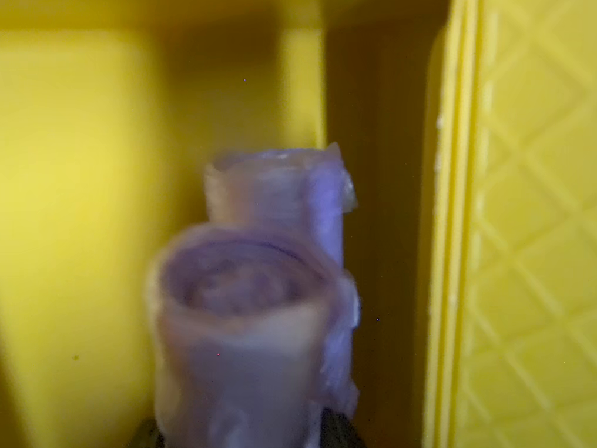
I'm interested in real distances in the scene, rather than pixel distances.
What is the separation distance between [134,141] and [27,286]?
0.043m

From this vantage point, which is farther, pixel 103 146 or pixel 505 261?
pixel 103 146

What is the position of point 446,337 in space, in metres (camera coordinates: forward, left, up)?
(0.084, -0.028, -0.020)

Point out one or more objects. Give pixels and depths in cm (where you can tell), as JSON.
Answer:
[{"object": "open yellow drawer", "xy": [29, 138], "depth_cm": 8.2}, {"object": "blurred lilac roll", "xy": [234, 351]}]

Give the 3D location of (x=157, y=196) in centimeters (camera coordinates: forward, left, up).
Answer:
(10.9, 4.1, 0.8)

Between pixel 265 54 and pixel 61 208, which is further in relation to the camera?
pixel 265 54

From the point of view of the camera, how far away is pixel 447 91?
7.3cm

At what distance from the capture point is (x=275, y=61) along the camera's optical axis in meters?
0.133

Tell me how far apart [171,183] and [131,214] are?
15 millimetres

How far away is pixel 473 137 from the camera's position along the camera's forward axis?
0.073m

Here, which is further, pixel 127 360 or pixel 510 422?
pixel 127 360

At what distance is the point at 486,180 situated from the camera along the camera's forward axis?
7.3 centimetres

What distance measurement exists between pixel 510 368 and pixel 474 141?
38mm

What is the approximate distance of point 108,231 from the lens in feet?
0.328

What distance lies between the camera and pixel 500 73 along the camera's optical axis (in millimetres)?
68

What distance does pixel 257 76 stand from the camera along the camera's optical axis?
12.8 cm

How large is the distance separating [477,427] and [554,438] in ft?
0.044

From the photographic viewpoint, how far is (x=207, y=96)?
11.6 centimetres
